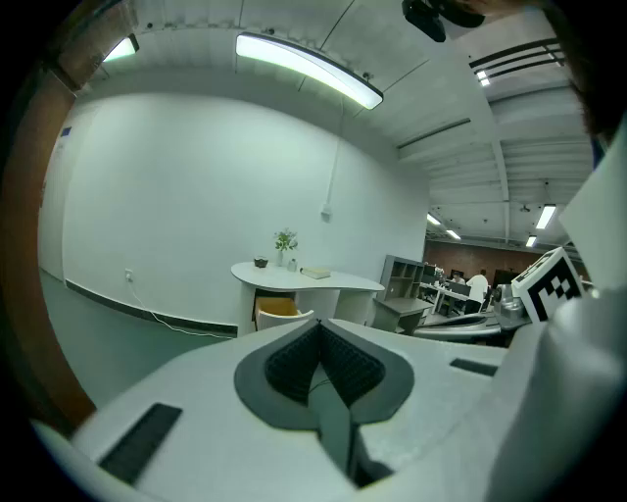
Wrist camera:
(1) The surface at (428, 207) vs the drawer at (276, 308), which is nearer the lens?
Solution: drawer at (276, 308)
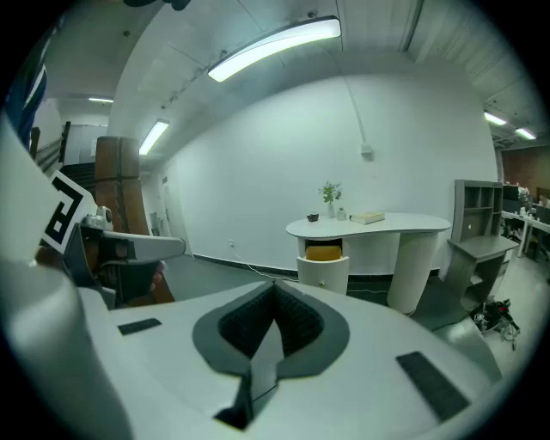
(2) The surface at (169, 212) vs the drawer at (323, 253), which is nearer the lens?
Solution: drawer at (323, 253)
